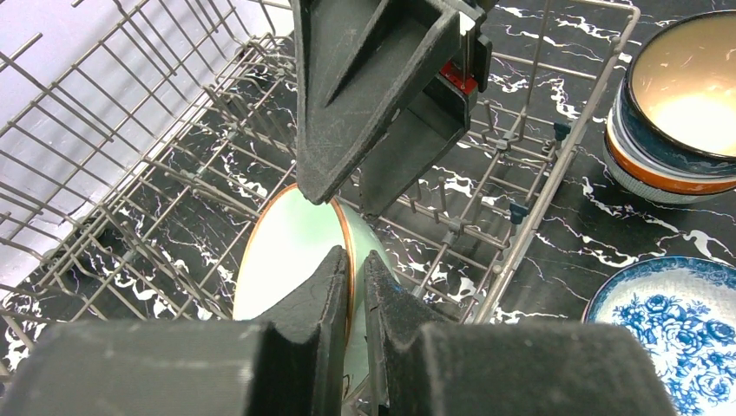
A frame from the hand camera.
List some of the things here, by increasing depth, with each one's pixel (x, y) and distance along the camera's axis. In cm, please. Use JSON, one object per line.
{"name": "blue floral plate", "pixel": [682, 309], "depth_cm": 26.9}
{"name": "dark blue bowl", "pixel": [680, 60], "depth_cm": 28.0}
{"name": "orange rimmed bowl", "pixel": [664, 185], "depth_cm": 29.8}
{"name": "metal dish rack", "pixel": [230, 150], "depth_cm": 51.9}

